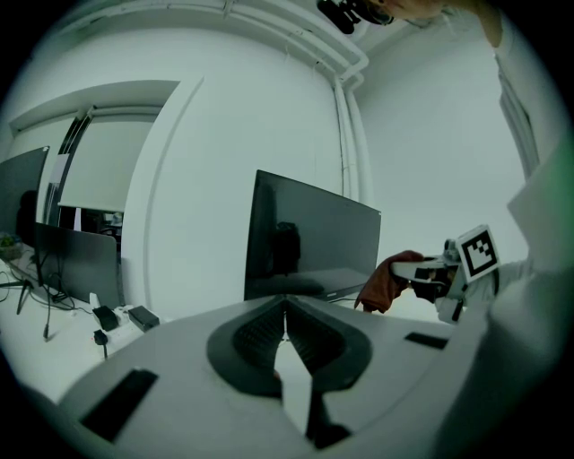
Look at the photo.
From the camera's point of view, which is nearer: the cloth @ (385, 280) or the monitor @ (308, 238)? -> The cloth
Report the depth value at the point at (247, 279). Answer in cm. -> Roughly 31.9 cm
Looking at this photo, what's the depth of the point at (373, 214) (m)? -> Roughly 0.558 m
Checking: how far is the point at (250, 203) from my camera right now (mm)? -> Roughly 561 mm
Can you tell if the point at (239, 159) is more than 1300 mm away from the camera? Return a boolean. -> False
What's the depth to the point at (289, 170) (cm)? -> Roughly 66.4 cm
